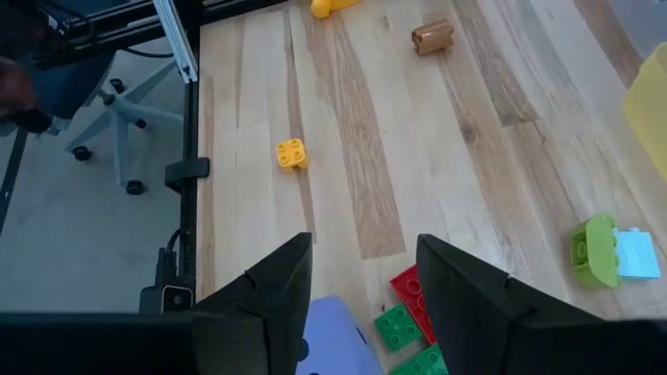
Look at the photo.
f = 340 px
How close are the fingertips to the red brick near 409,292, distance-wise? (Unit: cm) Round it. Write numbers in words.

twenty-two centimetres

